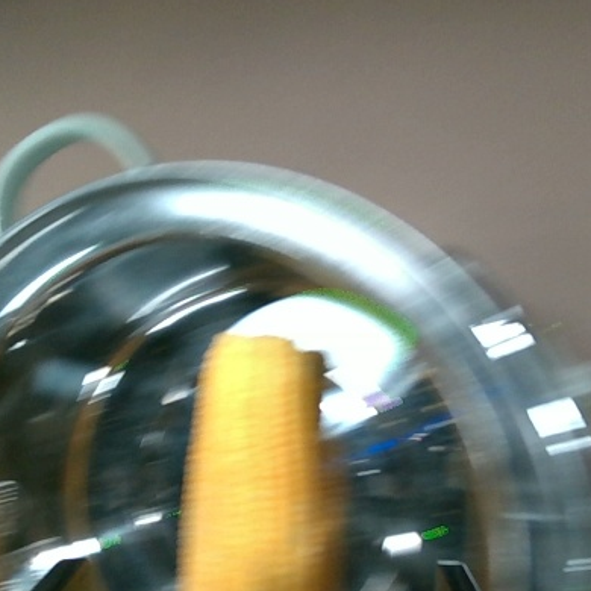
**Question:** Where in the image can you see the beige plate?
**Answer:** I don't see a beige plate.

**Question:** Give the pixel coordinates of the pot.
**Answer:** (275, 185)

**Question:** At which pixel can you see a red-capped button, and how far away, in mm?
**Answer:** I can't find the red-capped button in this picture.

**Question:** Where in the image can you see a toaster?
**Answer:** I can't answer that: there isn't a toaster in the photo.

